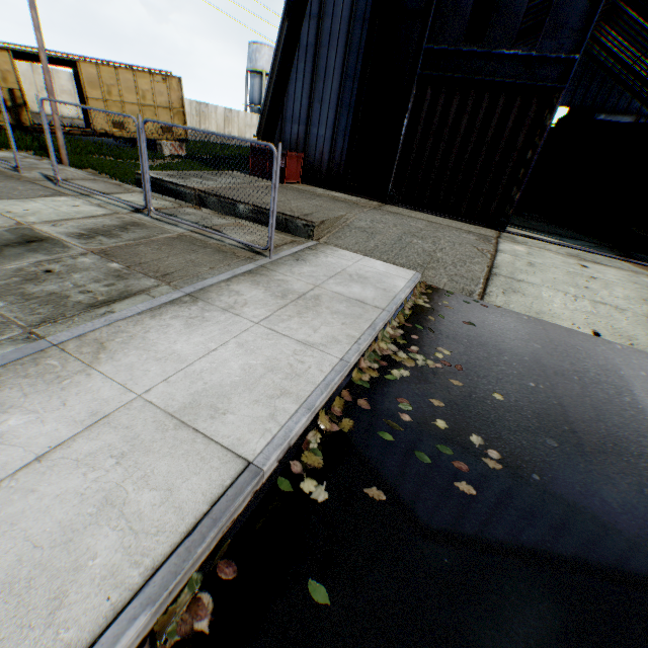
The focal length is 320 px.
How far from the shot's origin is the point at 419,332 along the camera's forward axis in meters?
5.60

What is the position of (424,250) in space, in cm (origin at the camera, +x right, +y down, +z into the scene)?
(269, -196, 866)

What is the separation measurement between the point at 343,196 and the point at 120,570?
43.1 feet

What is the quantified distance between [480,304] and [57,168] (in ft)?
38.9

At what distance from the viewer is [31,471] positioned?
2365mm

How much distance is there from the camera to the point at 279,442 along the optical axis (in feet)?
9.59

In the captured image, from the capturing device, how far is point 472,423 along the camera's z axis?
3832 millimetres

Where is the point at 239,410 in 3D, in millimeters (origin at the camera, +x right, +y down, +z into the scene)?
(-829, 849, 3178)

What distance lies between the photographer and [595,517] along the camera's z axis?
3002 millimetres

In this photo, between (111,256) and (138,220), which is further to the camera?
(138,220)

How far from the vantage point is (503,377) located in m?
4.80

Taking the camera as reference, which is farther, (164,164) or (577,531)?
(164,164)

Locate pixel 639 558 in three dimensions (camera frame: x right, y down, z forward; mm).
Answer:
(2660, 1977, 2732)

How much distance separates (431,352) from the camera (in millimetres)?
5078

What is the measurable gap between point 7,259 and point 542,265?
36.6ft

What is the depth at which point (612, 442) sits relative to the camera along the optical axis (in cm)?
393

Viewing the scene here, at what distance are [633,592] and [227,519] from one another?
3.14 metres

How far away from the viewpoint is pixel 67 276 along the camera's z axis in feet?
16.2

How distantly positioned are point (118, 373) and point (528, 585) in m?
4.03

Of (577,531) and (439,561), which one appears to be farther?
(577,531)

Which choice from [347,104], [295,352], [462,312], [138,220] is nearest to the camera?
[295,352]

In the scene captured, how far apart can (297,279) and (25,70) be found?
29156 millimetres

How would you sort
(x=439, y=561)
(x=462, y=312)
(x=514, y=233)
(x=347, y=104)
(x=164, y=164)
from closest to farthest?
(x=439, y=561), (x=462, y=312), (x=514, y=233), (x=347, y=104), (x=164, y=164)
